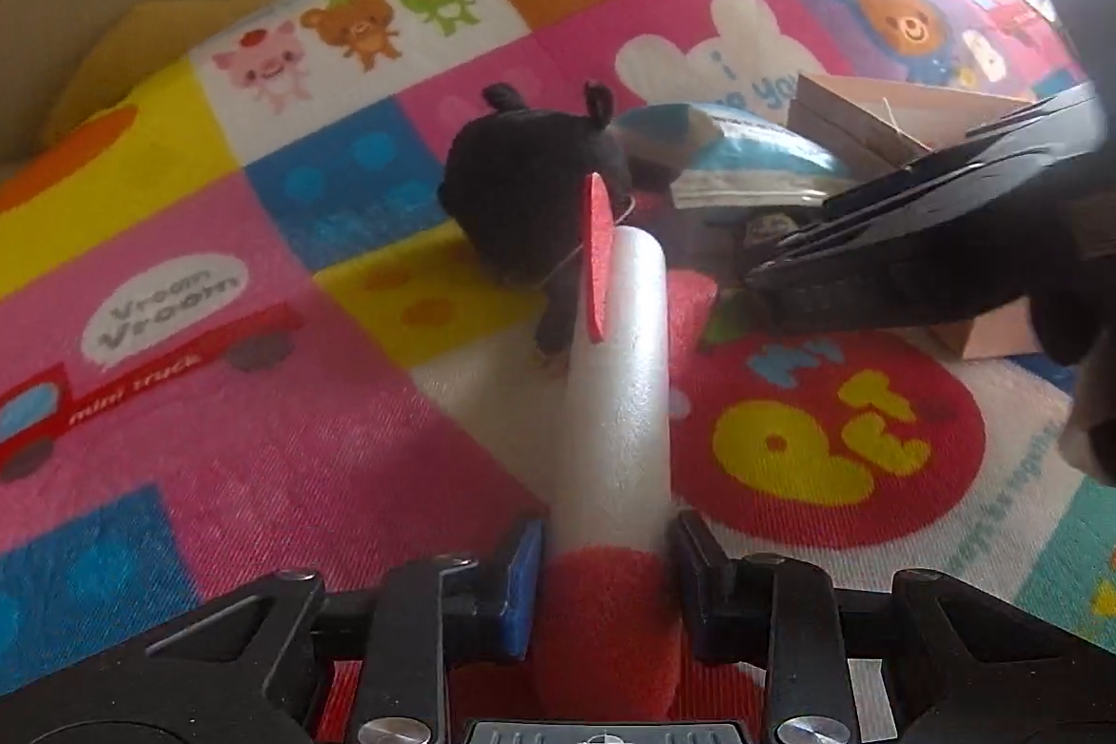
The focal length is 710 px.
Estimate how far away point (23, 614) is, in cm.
14.6
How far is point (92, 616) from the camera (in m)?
0.150
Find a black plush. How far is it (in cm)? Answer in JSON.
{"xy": [518, 167], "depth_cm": 28.0}
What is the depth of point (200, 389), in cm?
23.5
